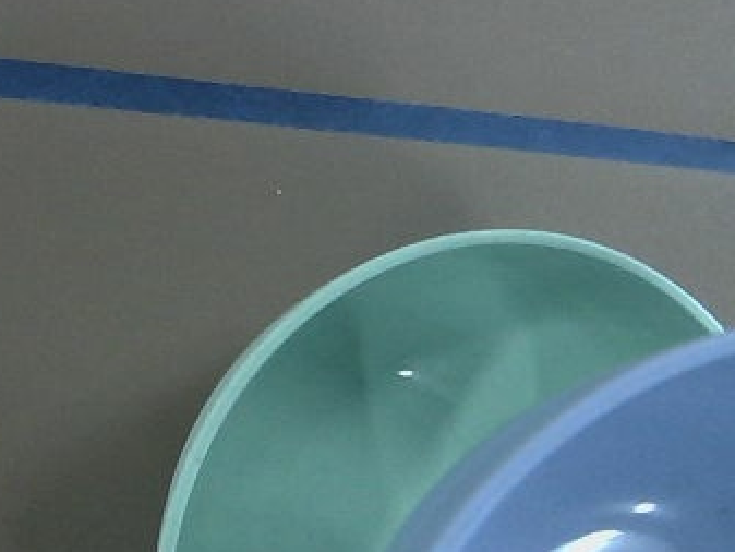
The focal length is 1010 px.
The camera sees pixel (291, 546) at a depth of 249 mm.
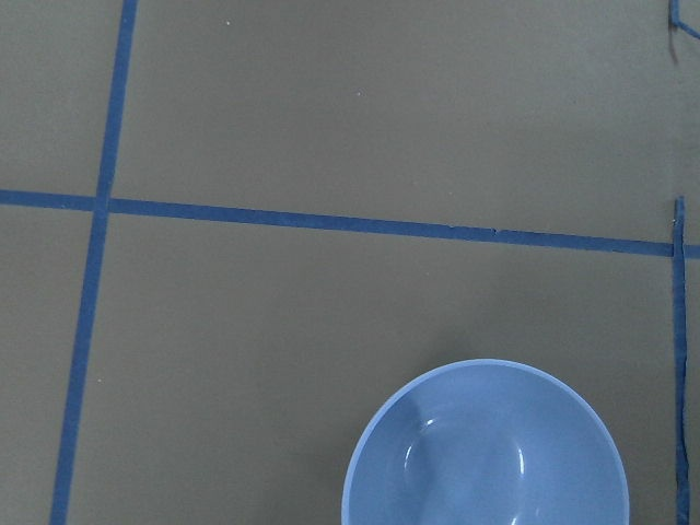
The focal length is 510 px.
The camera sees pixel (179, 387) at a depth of 333 mm.
